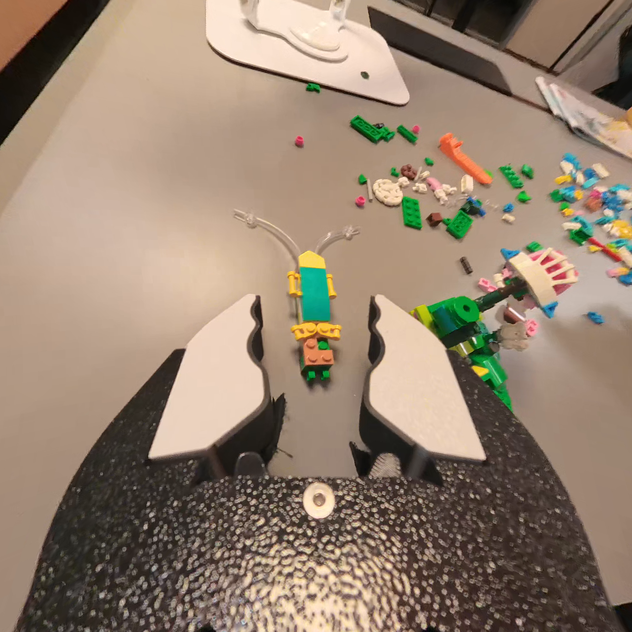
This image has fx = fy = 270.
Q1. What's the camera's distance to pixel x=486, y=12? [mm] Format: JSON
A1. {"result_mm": 2824}

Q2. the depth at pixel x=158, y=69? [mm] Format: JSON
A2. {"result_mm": 217}

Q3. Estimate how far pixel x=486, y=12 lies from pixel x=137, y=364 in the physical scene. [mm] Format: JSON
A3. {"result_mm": 4634}

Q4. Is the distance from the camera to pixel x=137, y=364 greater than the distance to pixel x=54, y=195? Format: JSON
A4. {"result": false}

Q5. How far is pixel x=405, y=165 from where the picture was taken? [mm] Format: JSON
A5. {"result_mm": 264}

